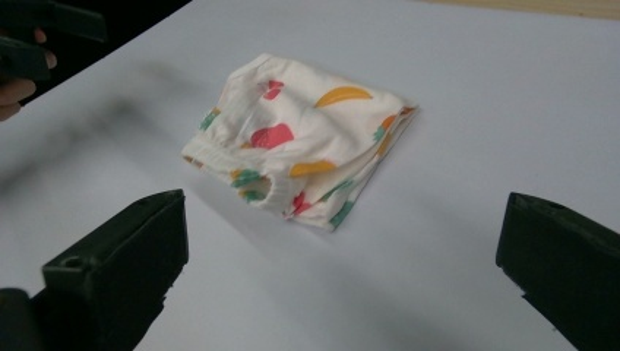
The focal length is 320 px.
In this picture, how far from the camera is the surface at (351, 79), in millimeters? 263
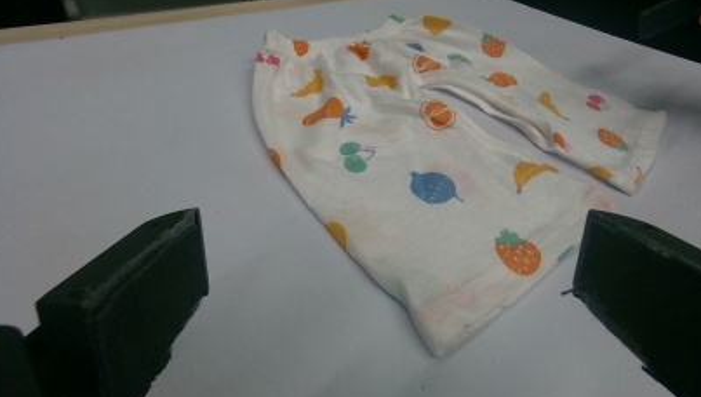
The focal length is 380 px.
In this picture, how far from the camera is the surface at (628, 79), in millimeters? 400
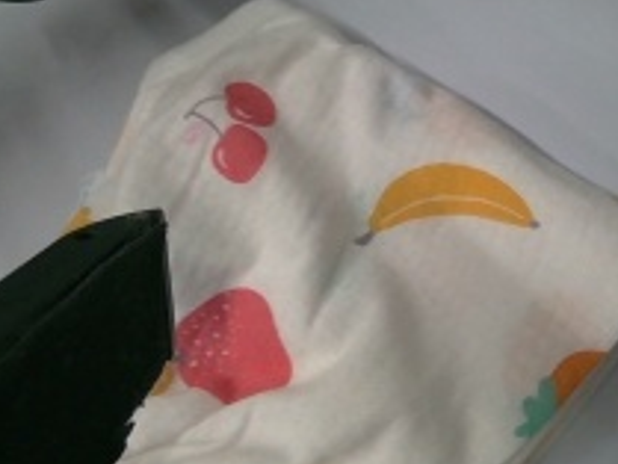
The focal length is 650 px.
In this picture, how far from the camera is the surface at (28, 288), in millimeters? 75
